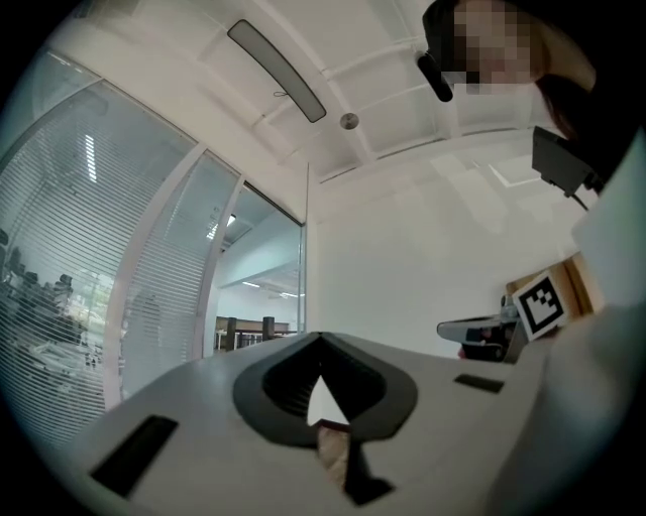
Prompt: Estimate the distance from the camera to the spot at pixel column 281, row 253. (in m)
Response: Looks like 2.7 metres.

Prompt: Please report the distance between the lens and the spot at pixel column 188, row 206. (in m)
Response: That's 0.8 metres.

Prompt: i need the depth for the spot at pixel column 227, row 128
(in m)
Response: It's roughly 1.1 metres from the lens.

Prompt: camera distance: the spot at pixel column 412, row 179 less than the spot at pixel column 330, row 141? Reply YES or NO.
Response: YES.

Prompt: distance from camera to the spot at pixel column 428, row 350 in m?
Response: I'd say 1.0 metres.

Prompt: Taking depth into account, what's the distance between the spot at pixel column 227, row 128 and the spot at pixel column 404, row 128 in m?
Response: About 2.5 metres, straight-line.

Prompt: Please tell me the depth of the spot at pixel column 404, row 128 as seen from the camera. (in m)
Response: The camera is 1.8 metres from the spot at pixel column 404, row 128.

